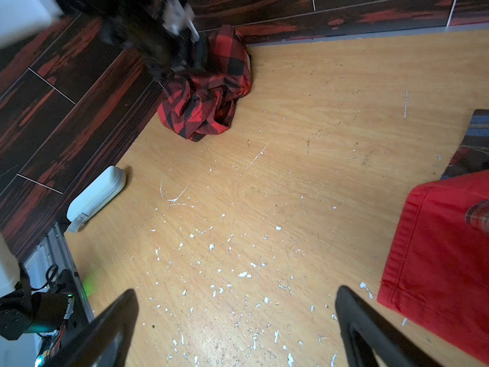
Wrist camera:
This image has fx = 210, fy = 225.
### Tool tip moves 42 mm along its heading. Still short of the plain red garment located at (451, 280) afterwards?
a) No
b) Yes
b

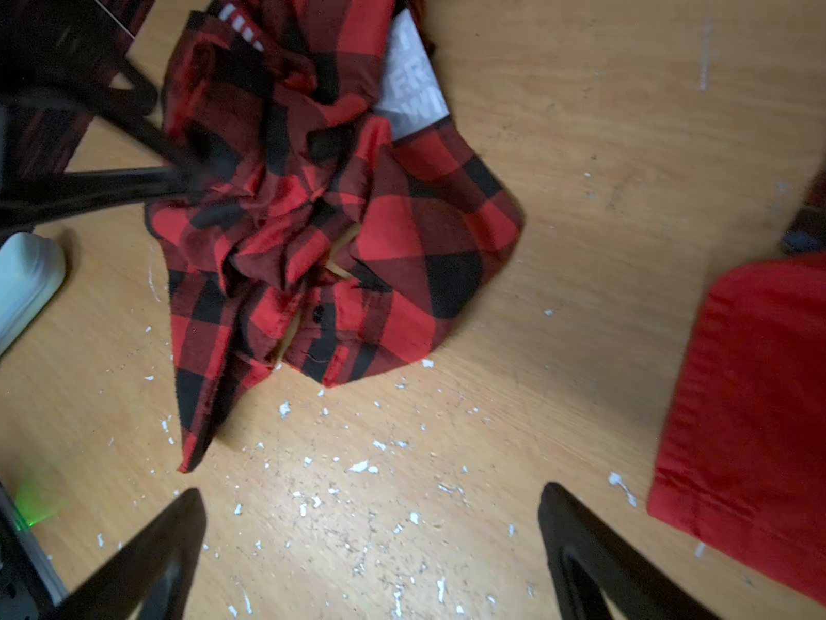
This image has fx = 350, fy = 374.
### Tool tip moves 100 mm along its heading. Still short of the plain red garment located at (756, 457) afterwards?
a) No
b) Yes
a

